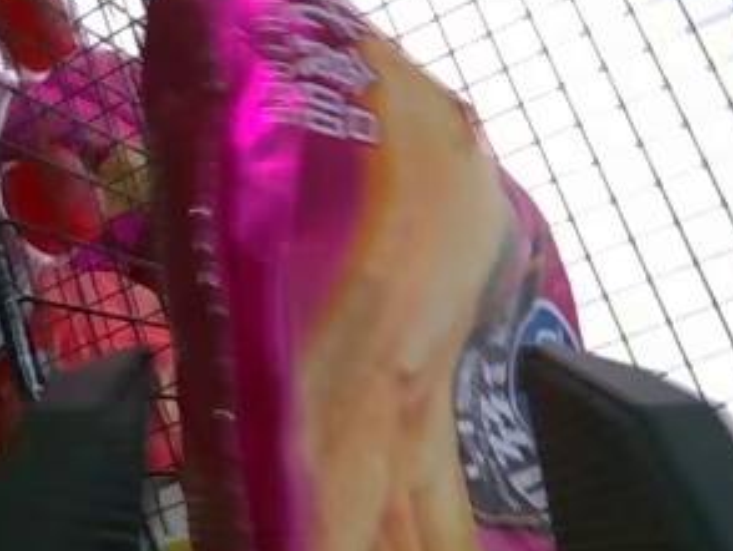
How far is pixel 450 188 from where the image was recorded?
14.9 cm

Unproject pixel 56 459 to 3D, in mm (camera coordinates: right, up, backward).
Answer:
(-25, -15, -78)

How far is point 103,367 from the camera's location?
9.7 cm

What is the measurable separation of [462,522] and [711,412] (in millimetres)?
54

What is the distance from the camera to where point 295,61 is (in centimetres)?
12.4

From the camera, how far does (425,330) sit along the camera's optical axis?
0.135 metres

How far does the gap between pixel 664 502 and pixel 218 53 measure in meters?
0.071

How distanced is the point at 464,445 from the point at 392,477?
0.067ft

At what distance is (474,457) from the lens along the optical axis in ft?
0.455

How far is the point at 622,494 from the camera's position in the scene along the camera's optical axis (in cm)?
8.3

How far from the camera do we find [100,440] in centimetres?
8.2

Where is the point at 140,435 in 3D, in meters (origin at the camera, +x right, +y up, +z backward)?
(-0.022, -0.015, -0.092)

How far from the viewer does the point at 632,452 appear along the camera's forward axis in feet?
0.265

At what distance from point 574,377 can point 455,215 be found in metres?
0.055

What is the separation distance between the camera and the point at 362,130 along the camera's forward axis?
0.130 m

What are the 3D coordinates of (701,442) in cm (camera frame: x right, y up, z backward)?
(2.6, -1.3, -8.0)
